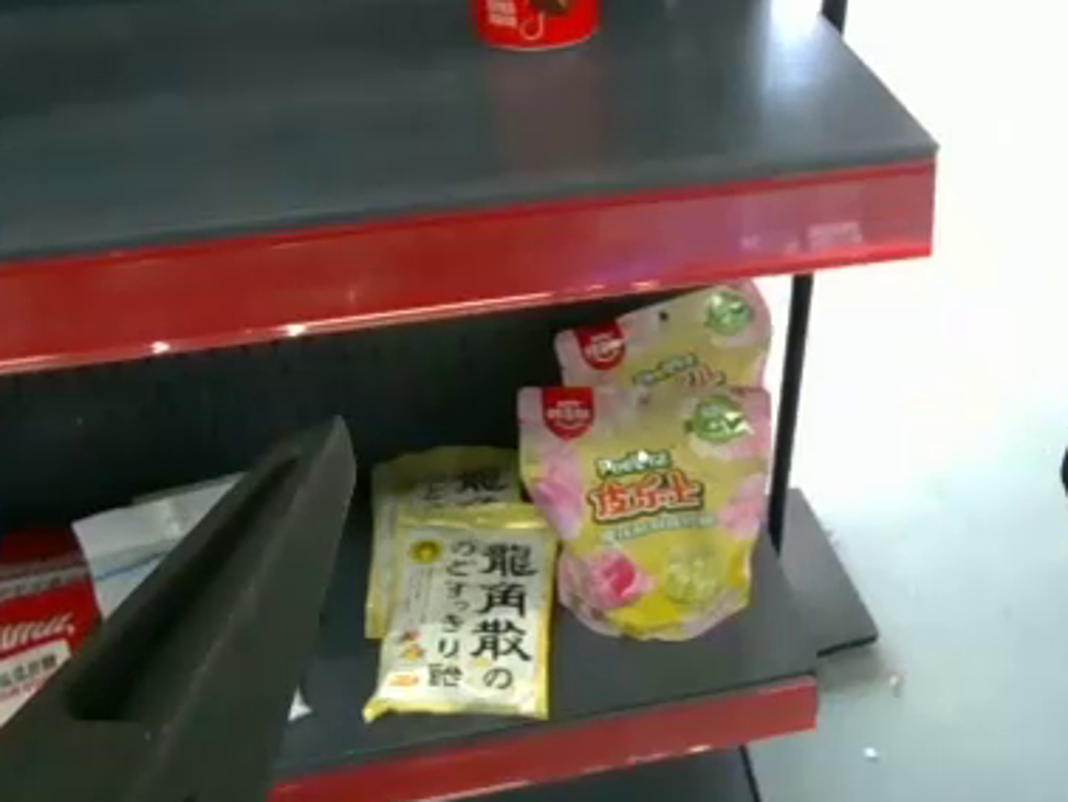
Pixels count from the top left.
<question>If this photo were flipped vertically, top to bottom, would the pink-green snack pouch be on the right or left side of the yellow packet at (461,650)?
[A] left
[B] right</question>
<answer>B</answer>
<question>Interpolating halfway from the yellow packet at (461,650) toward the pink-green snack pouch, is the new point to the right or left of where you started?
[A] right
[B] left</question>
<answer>A</answer>
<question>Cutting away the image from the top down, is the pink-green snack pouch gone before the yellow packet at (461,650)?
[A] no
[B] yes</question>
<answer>B</answer>
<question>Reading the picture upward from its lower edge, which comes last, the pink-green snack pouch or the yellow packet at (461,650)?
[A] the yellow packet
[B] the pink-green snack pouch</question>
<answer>B</answer>
